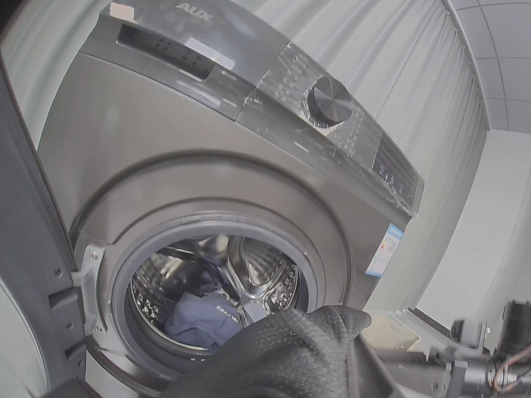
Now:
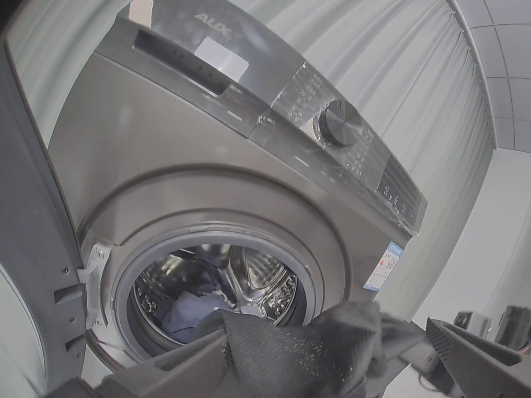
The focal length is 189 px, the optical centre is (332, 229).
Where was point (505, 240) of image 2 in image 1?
[504, 221]
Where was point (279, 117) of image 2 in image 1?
[266, 97]
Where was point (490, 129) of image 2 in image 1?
[482, 111]
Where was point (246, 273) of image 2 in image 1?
[247, 270]
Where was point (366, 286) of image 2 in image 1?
[368, 271]
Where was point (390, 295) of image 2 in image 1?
[393, 283]
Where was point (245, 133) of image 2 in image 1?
[232, 116]
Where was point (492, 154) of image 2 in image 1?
[486, 136]
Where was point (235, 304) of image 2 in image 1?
[238, 302]
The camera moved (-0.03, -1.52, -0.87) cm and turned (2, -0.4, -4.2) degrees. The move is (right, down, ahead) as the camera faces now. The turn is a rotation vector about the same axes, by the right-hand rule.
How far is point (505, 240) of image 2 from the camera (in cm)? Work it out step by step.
Same point in image 1: (504, 221)
Lens distortion: too large to triangulate
Estimated depth: about 184.3 cm
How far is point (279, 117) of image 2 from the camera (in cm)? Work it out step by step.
Same point in image 1: (266, 97)
Lens distortion: too large to triangulate
Estimated depth: about 17.7 cm
